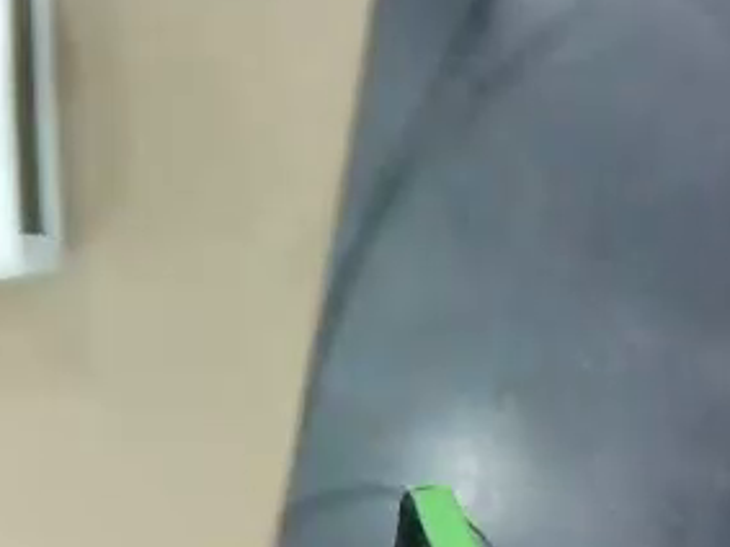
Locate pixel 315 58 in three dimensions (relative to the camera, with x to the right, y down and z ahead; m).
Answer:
(-0.018, -0.087, 0.369)

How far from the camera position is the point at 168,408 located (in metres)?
0.364

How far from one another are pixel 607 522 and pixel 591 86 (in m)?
0.625

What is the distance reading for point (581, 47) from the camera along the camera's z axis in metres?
1.281

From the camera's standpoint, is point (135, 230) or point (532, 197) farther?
point (532, 197)

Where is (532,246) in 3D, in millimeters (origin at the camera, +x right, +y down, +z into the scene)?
(234, -37, 1282)

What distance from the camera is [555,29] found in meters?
1.276

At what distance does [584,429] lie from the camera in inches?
51.37

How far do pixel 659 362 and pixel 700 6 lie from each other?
1.724ft

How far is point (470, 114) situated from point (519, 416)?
0.421 meters

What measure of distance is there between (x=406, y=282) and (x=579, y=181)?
284mm

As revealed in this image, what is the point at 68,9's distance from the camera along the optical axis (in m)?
0.355

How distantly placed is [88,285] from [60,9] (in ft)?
0.374

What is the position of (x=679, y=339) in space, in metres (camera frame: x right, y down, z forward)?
(0.465, 0.095, 1.319)

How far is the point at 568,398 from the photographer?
1299mm

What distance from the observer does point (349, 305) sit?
4.107 feet

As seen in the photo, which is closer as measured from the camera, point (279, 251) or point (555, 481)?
point (279, 251)

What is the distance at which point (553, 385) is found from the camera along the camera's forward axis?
50.99 inches

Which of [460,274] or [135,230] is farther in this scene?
[460,274]

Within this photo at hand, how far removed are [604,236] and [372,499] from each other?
0.489 meters

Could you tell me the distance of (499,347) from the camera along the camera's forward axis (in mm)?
1282
